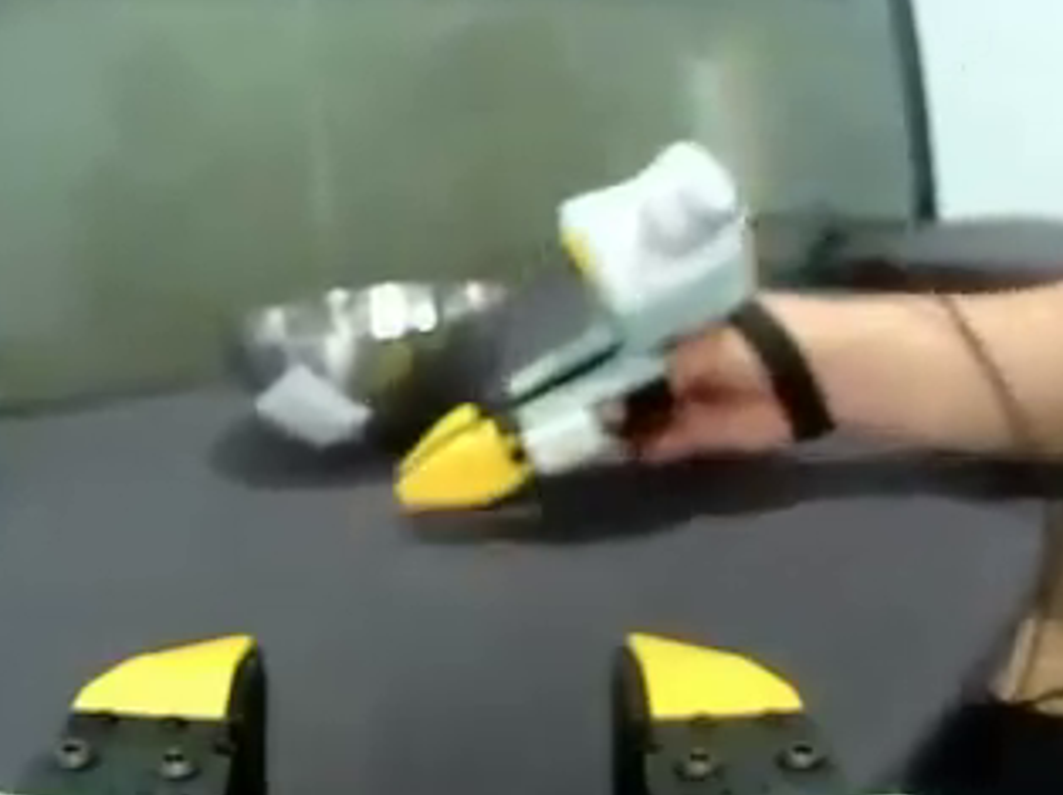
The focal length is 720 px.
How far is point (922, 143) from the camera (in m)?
1.509
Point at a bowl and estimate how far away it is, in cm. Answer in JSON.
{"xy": [340, 363], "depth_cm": 40.6}
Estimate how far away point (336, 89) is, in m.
0.803
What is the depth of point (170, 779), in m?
0.067
